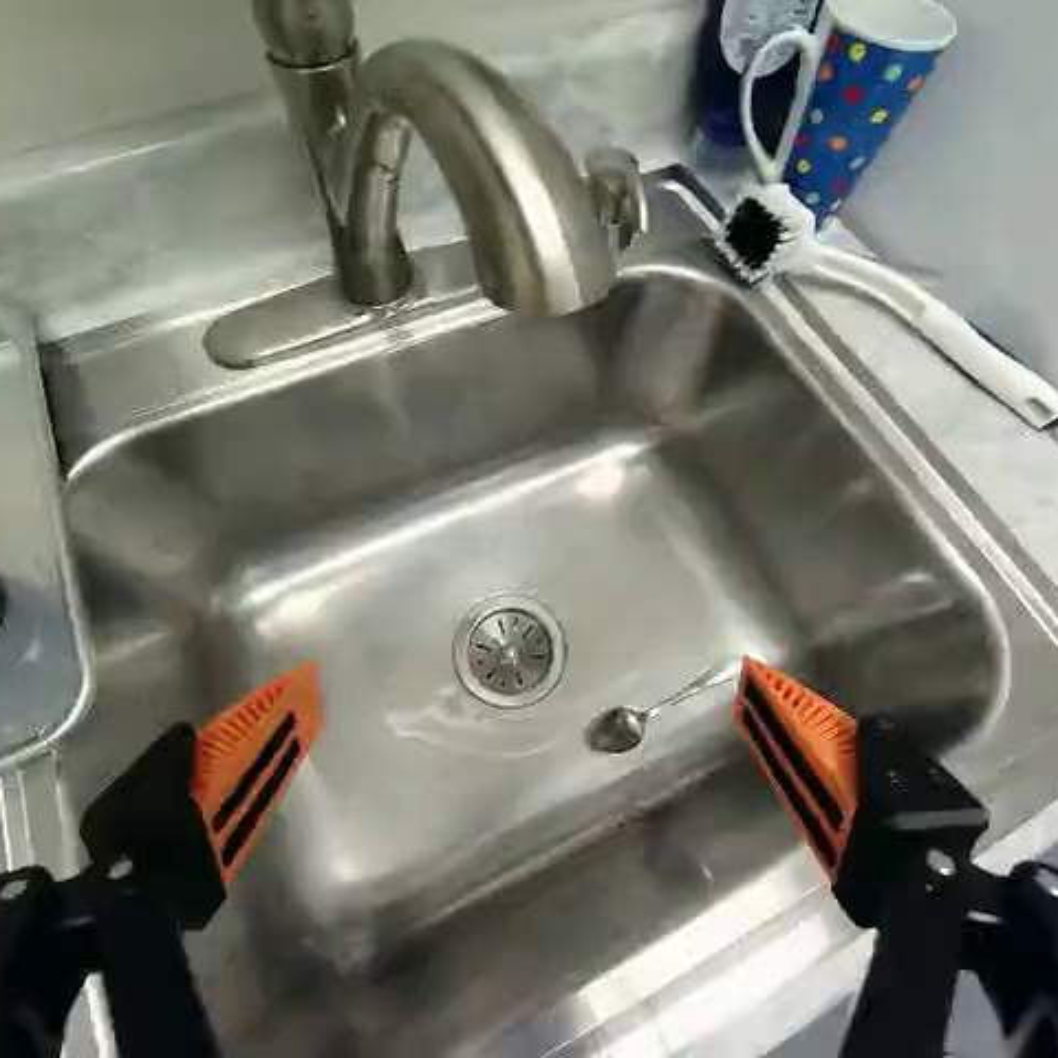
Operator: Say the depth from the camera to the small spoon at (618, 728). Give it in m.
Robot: around 0.475 meters
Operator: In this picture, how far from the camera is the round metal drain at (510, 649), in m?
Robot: around 0.504 meters
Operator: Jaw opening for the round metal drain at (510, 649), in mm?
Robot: around 103 millimeters
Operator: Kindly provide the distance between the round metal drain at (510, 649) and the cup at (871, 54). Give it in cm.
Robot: around 50.7 centimeters
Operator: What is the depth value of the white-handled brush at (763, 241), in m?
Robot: around 0.399 meters
